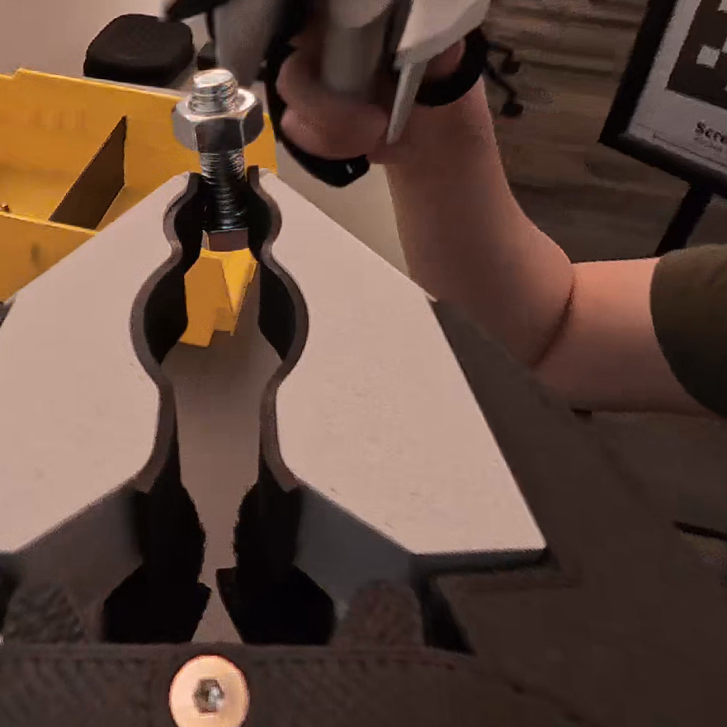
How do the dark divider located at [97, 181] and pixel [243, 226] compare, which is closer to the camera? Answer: Pixel [243, 226].
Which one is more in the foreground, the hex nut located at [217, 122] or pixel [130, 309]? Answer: Pixel [130, 309].
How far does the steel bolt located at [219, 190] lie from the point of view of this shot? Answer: 12.8cm.
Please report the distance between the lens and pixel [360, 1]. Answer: 23.6cm.
